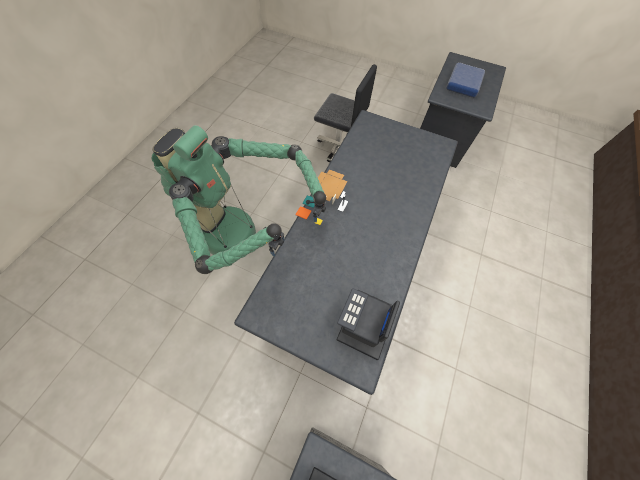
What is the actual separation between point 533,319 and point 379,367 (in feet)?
6.203

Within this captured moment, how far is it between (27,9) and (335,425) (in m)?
4.038

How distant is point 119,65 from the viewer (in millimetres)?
3004

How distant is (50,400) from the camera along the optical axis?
7.483 feet

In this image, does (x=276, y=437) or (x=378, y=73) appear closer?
(x=276, y=437)

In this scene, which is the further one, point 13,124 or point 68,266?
point 68,266

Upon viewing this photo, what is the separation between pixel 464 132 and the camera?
309.9 cm

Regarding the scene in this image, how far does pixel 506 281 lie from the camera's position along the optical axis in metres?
2.850

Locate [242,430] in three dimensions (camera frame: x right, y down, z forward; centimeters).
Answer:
(-60.1, 147.8, 222.1)

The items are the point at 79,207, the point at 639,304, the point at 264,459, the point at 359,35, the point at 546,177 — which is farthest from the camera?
the point at 359,35

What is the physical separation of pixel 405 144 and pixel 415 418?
2320 mm

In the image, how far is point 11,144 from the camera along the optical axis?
2.453 m

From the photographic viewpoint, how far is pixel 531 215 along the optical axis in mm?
3226

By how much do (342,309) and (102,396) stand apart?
210.0 cm

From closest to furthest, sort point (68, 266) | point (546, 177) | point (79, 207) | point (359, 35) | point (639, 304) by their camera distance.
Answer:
point (639, 304) < point (68, 266) < point (79, 207) < point (546, 177) < point (359, 35)

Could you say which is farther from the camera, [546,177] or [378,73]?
[378,73]

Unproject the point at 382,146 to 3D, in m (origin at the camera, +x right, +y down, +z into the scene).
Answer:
(0.566, -0.847, 2.592)

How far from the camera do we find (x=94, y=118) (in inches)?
117.41

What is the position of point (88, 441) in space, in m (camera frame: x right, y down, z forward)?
(-1.750, 1.523, 2.164)

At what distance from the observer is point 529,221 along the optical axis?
3.188m

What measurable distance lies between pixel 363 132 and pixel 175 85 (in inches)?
107.04

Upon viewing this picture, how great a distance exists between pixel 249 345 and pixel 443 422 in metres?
1.702

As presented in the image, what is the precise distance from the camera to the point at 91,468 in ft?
6.858
